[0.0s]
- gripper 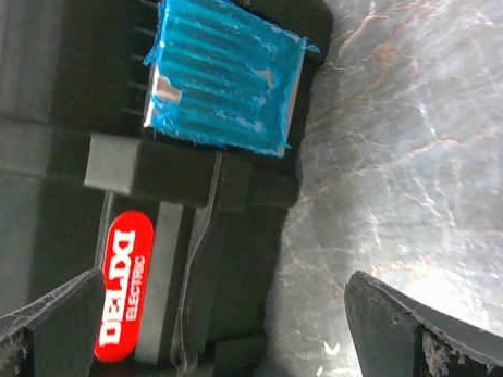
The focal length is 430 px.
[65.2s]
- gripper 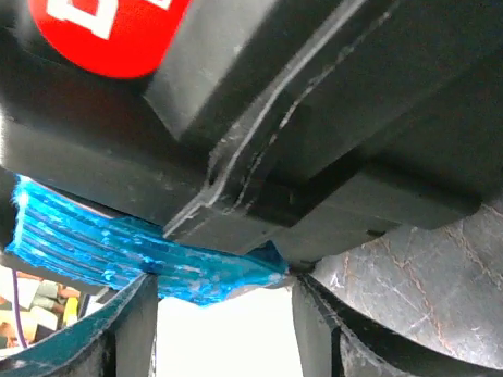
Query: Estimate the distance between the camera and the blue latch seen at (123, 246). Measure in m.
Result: roughly 0.128 m
